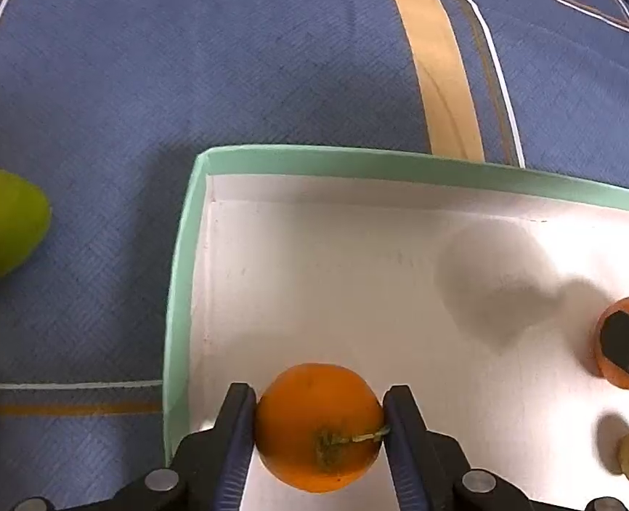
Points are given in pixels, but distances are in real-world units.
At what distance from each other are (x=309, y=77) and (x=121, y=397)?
136 mm

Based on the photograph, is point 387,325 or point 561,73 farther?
point 561,73

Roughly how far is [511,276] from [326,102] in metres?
0.098

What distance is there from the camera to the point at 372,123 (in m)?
0.167

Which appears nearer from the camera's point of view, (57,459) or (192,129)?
(57,459)

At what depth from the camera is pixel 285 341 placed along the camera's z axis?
138 mm

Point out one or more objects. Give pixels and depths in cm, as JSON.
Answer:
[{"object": "orange", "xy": [318, 427], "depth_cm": 9.9}, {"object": "blue counter", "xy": [198, 57], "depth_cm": 16.3}, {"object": "white tray", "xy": [181, 290], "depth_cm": 11.1}]

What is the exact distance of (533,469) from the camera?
0.139 meters

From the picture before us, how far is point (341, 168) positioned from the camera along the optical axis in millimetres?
136

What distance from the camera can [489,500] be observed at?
0.215 ft

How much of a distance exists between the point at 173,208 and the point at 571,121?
0.632 feet

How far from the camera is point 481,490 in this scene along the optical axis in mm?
68

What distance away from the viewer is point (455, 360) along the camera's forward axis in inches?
5.77

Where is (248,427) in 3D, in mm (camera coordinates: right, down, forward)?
(-16, 42, 102)

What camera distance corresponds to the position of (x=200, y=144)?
15.3 cm

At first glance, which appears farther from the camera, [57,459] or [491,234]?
[491,234]

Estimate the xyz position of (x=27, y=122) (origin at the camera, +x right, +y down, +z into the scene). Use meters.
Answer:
(-0.112, -0.053, 0.143)

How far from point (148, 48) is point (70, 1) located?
0.059m
